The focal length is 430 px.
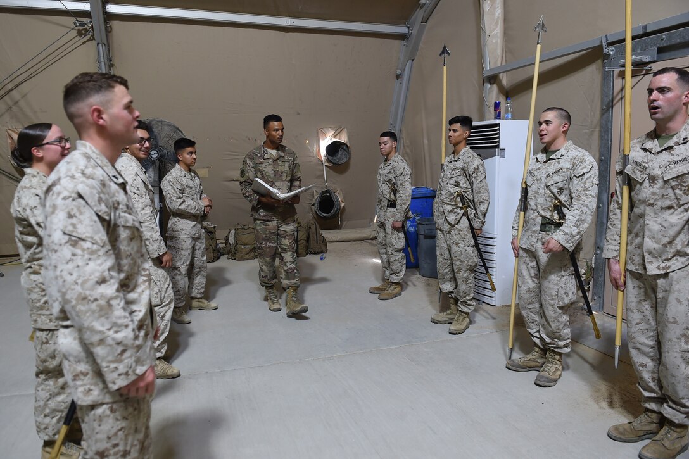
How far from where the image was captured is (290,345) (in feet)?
10.7

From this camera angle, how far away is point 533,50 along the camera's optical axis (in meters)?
4.19

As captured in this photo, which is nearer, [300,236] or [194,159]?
[194,159]

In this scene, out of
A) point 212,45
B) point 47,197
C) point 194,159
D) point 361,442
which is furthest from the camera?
point 212,45

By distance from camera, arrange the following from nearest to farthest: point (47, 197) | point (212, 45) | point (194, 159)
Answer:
1. point (47, 197)
2. point (194, 159)
3. point (212, 45)

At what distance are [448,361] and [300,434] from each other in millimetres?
1220

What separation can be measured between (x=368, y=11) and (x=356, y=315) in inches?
180

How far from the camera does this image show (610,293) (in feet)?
11.9

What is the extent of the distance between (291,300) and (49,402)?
2.21 meters

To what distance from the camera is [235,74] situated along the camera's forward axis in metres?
6.18

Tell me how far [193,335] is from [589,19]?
13.8 ft

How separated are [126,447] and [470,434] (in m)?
1.59

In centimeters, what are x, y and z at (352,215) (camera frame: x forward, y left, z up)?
(745, -14, 24)

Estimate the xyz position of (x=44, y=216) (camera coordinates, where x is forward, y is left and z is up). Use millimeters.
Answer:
(1138, 787, 35)

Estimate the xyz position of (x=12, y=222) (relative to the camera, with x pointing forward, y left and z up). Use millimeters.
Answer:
(5781, 4413, 93)

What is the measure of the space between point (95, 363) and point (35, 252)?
2.76ft

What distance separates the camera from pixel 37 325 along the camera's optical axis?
1760 mm

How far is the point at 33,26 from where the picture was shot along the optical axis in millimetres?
5234

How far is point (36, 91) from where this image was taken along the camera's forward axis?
548cm

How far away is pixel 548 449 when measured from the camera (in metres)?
2.03

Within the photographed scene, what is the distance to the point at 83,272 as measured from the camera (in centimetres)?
110

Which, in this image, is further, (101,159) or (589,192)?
(589,192)

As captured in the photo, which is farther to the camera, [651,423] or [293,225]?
[293,225]
